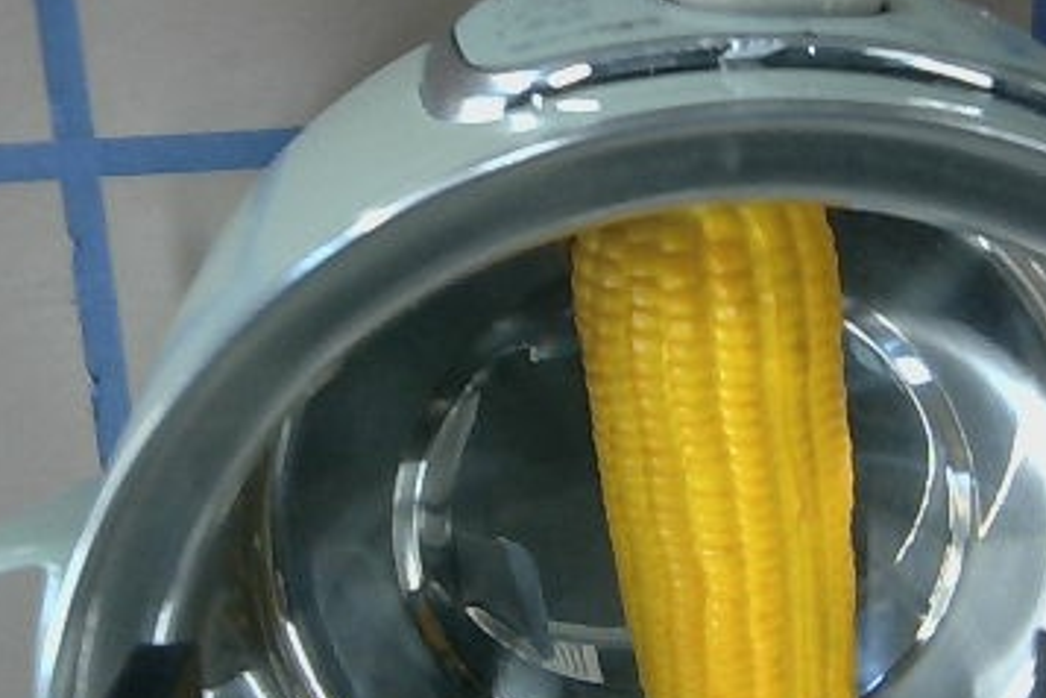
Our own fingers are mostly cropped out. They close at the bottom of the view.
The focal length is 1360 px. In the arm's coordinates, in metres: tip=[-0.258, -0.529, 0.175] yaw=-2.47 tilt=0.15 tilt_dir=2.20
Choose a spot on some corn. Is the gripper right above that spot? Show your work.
Corn: at (710, 309)
Going straight down, the gripper lands at: (568, 358)
Offset right in the image ≈ 0.023 m
Offset up in the image ≈ 0.015 m
Image right, in the arm's axes = (cos(yaw), sin(yaw)) = (cos(-2.47), sin(-2.47)) = (-0.783, -0.622)
Image up, in the arm's axes = (-sin(yaw), cos(yaw)) = (0.622, -0.783)
Move = offset right * image right + offset up * image up = 0.023 * (-0.783, -0.622) + 0.015 * (0.622, -0.783) = (-0.009, -0.026) m
Goal = tip + move = (-0.258, -0.529) + (-0.009, -0.026) = (-0.267, -0.555) m
Length of the move = sqrt((-0.009)^2 + (-0.026)^2) = 0.028 m
Lined up (within 0.02 m)? 0.028 >= 0.02, so no
